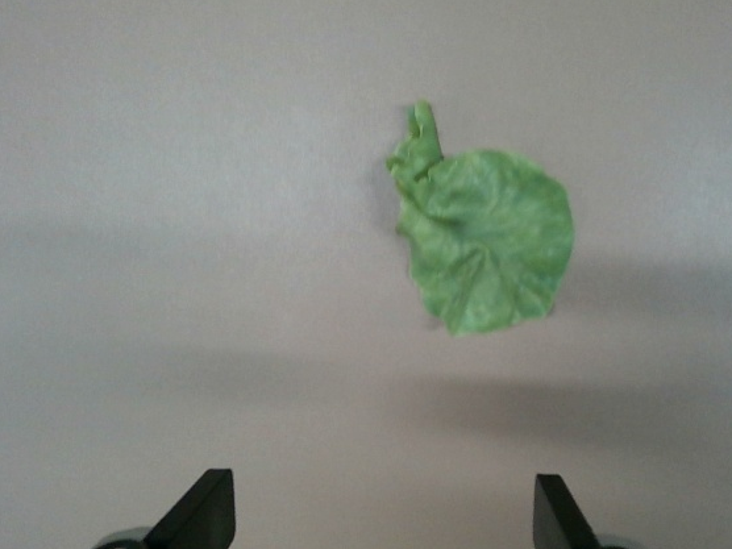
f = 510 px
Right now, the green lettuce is 18.1 centimetres from the gripper tips.
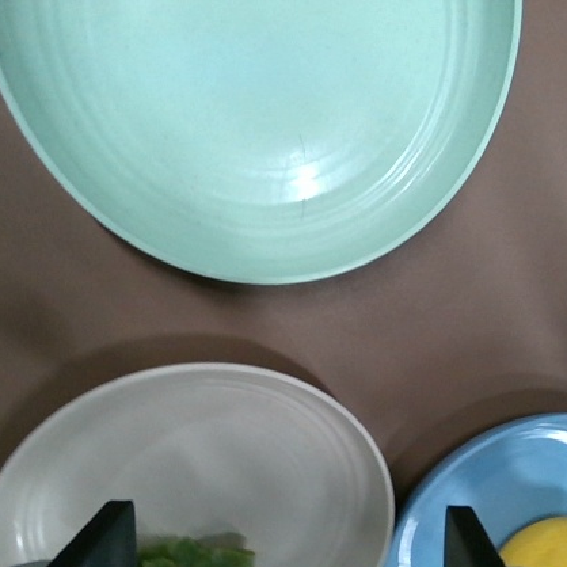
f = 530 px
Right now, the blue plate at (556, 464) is 22.7 centimetres from the gripper tips.
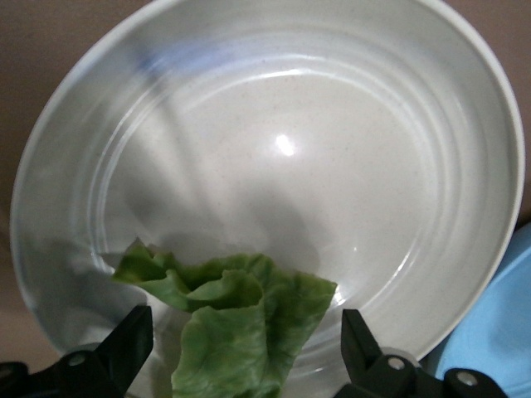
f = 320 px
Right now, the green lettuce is 3.4 centimetres from the gripper tips.
